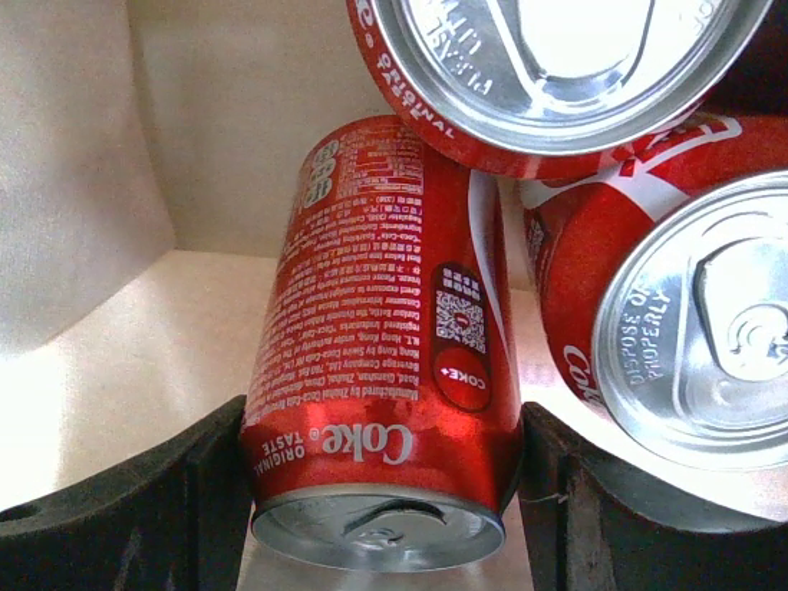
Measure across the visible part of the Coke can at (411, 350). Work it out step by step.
Physical size ≈ 5.6 cm
Edge pixels: (266, 322), (513, 371)
Size in pixels = √((513 - 266)² + (371 - 322)²) = 252 px
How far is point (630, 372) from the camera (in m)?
0.094
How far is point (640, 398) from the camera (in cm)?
9.5
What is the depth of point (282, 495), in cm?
10.3
